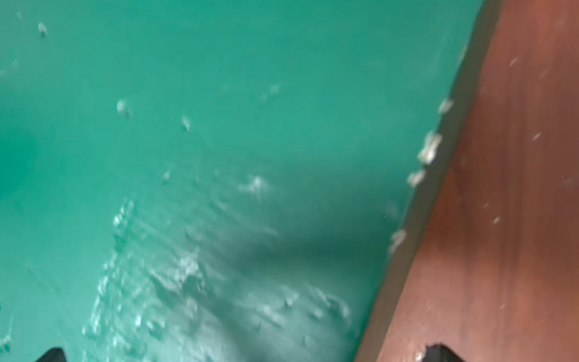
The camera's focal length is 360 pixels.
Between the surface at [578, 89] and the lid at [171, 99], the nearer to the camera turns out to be the lid at [171, 99].
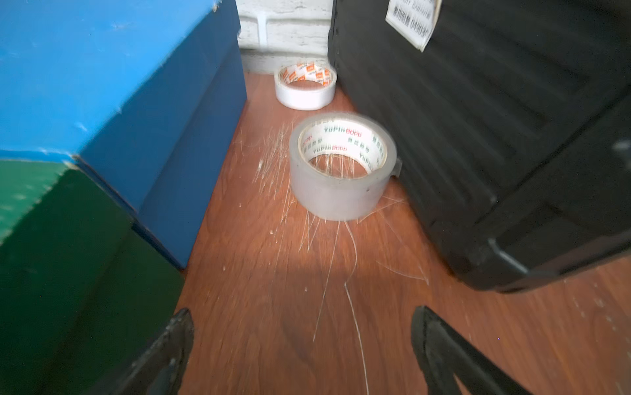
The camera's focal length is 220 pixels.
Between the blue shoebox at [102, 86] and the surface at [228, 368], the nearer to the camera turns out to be the blue shoebox at [102, 86].
